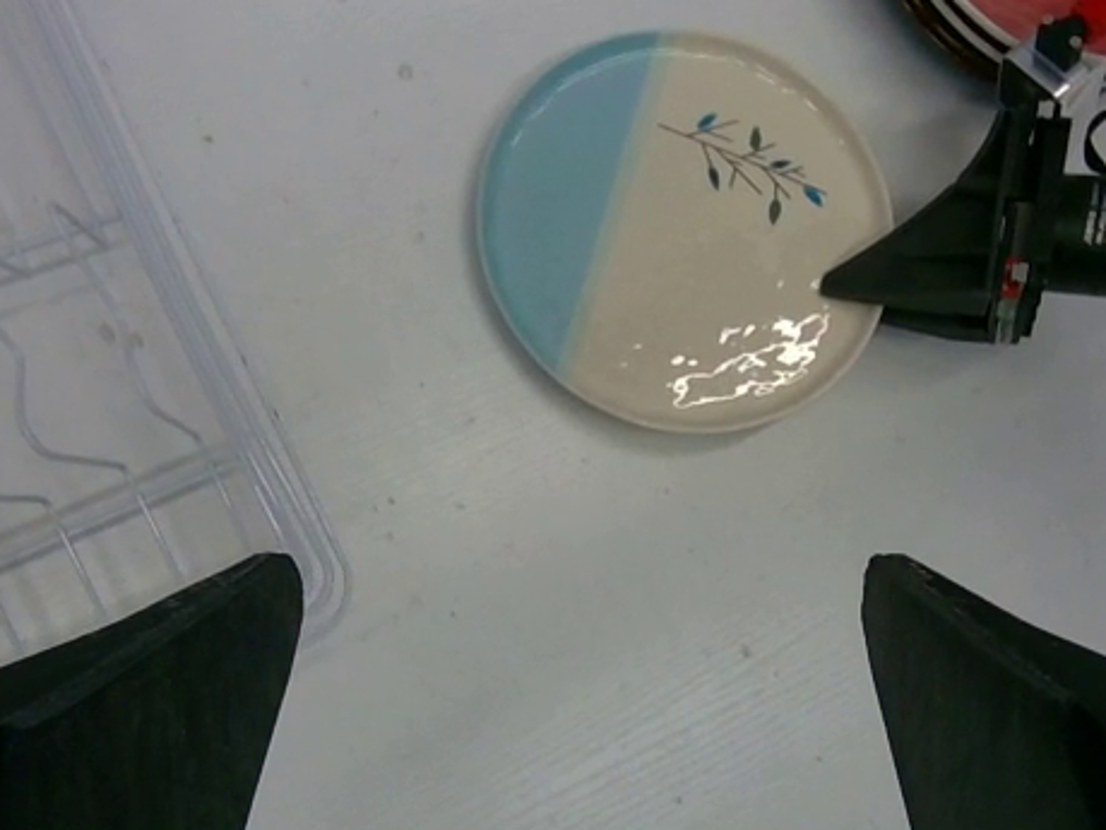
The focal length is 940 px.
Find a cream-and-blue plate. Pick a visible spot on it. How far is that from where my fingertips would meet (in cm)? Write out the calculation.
Where the fingertips would meet: pixel (577, 573), depth: about 14.9 cm
Cream-and-blue plate: pixel (674, 191), depth: about 48.5 cm
Forward = object depth - fingertip depth = 48.5 - 14.9 = 33.6 cm
Right of the fingertips: about 3.7 cm
Down from the fingertips: about -16.0 cm
Distance = sqrt(forward^2 + right^2 + down^2) = sqrt(33.6^2 + 3.7^2 + (-16.0)^2) = 37.4 cm
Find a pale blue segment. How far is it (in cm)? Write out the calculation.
Position in the image: (556, 157)
Edges: (487, 167), (611, 205)
Apparent span = sqrt((611 - 487)^2 + (205 - 167)^2) = 130 px
True span: about 6.4 cm
Distance = focal length * true span / apparent span = 940 * 6.4 / 130 = 46.3 cm
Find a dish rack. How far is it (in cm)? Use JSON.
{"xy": [61, 451], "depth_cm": 38.4}
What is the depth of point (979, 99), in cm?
55.3
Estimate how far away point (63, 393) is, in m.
0.388
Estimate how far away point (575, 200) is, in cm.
46.6
